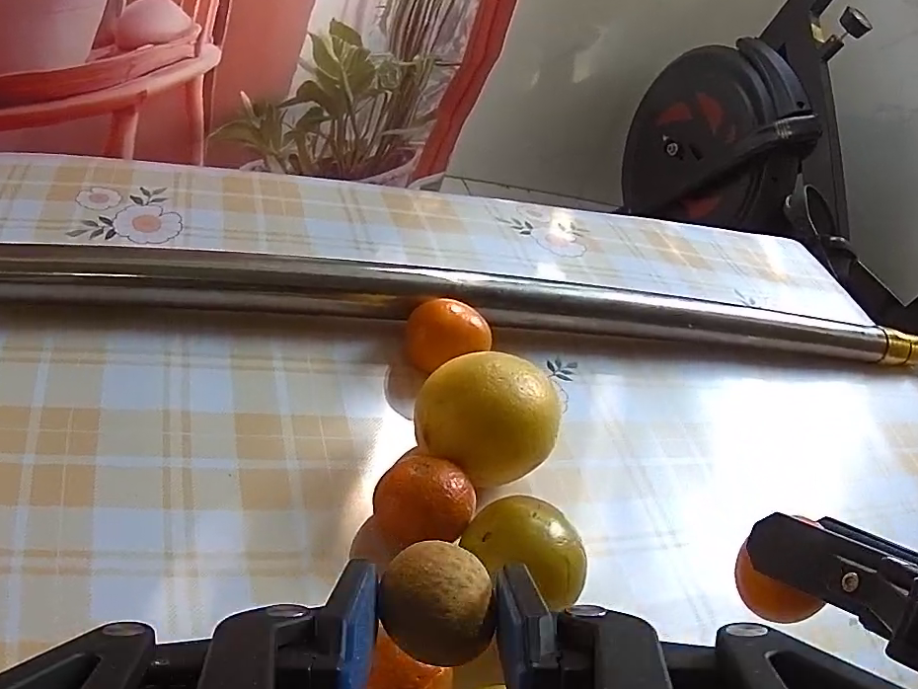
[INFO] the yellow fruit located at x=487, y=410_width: 5.6 cm
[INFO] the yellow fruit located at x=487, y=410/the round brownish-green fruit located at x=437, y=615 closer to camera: the round brownish-green fruit
